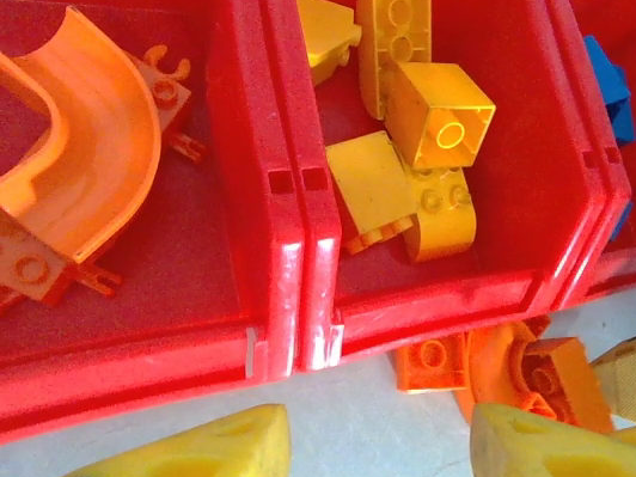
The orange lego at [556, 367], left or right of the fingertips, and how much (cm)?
8.2 cm to the right.
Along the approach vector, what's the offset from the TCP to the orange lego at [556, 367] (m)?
0.100 m.
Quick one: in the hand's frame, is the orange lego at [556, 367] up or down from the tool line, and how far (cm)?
6.8 cm down.
